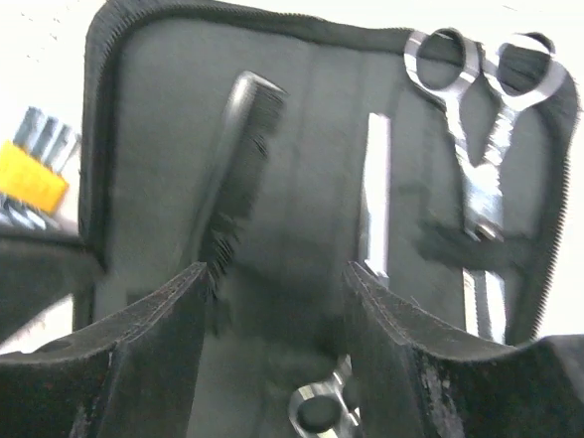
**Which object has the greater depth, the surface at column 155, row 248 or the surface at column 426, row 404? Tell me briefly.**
The surface at column 155, row 248 is the farther one.

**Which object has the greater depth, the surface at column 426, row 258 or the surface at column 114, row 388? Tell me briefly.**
The surface at column 426, row 258 is the farther one.

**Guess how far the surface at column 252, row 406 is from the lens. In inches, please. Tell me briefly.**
I'd estimate 7.2 inches.

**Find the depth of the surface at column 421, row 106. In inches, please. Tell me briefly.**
6.4 inches, roughly.

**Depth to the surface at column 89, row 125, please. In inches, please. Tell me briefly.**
Its depth is about 6.6 inches.

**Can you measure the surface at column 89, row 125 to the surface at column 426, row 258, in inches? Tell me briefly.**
Just about 6.2 inches.

